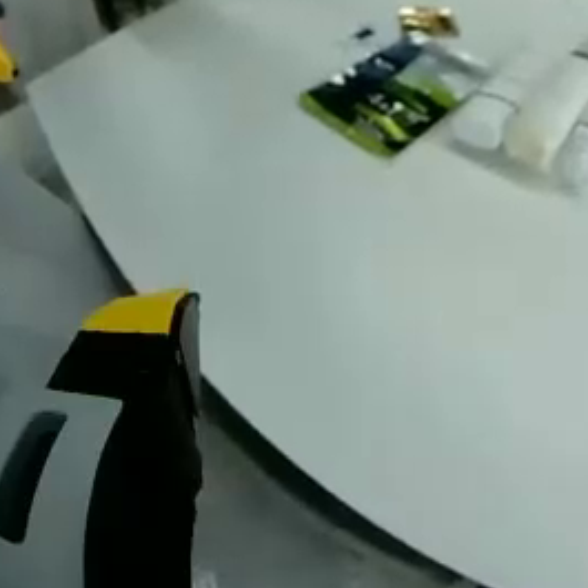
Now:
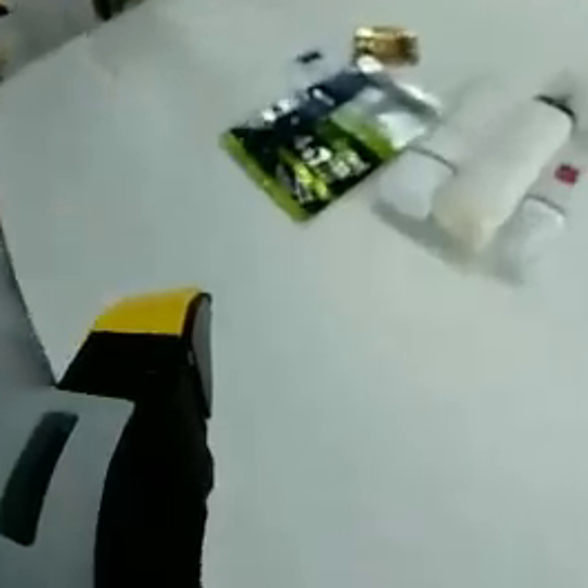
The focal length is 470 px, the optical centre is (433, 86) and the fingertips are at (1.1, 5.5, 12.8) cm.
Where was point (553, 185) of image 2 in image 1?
out of view
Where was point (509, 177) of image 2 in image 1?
[561, 109]
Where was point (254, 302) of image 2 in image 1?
[351, 225]
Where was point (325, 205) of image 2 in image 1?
[405, 144]
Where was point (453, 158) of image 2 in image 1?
[514, 99]
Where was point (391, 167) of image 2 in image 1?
[459, 111]
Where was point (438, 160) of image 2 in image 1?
[502, 101]
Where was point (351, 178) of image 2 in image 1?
[423, 123]
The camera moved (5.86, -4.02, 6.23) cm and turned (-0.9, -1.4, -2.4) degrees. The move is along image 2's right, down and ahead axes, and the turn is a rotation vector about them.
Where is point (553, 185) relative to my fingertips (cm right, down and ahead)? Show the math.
Match in image 1: out of view, so can't triangulate
Depth by eye: about 29.0 cm
Right of the camera: about 7.7 cm
Down from the camera: about 6.3 cm
From the fingertips = (right, down, depth) - fingertips = (7.7, 6.3, 29.0) - (1.1, 5.5, 12.8) = (6.6, 0.8, 16.2) cm
If I closed now, would that point be between the fingertips? no
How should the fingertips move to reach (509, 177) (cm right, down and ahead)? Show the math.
Match in image 1: (561, 109)
Lens distortion: small
With the camera's turn undone = (561, 109) rotated by (0.9, 1.4, 2.4) degrees = (572, 107)
Parallax in y = 107 - 177 = -70 px
Pixels from centre = 107 - 86 = 21 px
Depth = (focal length * move down - pixels from centre * move ahead) / parallax = (470 * (-4.02) - 21 * 6.23) / (-70) = (-1889.4 - 130.83) / (-70) = -2020.23 / (-70) = 28.9 cm
Right of the camera: about 4.8 cm
Down from the camera: about 5.7 cm
From the fingertips = (right, down, depth) - fingertips = (4.8, 5.7, 28.9) - (1.1, 5.5, 12.8) = (3.7, 0.2, 16.1) cm
If I closed now, would that point be between the fingertips? no
